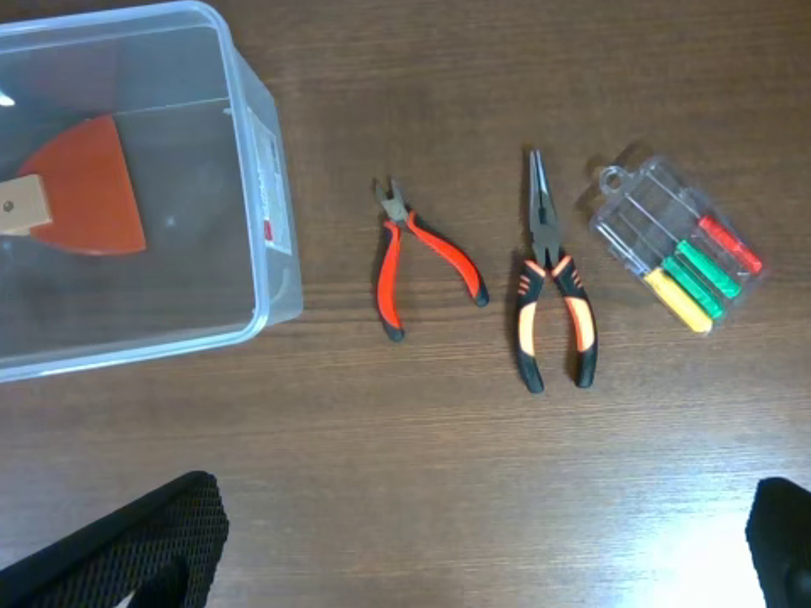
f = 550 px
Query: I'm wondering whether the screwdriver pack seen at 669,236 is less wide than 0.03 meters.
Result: No.
